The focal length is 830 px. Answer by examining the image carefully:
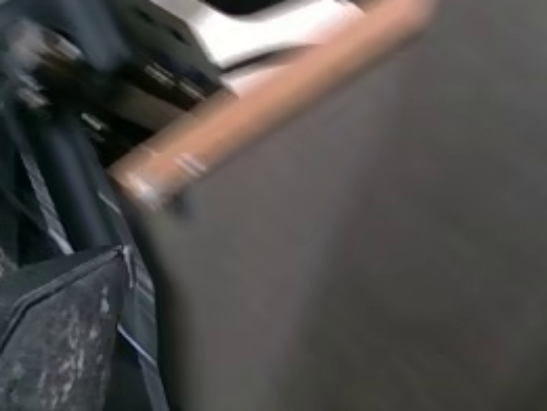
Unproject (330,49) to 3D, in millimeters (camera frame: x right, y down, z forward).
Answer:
(10, -27, 142)

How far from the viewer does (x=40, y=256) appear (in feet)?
0.464

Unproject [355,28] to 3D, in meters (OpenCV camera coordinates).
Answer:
(0.014, -0.030, 0.140)

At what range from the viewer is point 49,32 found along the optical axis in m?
0.172

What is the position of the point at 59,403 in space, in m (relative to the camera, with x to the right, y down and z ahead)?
(-0.021, 0.020, 0.085)

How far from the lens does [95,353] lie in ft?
0.315

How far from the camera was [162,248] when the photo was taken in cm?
14.4

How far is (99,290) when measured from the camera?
0.318 feet

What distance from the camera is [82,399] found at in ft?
0.302

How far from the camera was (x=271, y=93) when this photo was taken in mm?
145

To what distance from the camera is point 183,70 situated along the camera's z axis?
182mm

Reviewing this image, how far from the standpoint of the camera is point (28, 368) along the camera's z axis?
0.255 ft
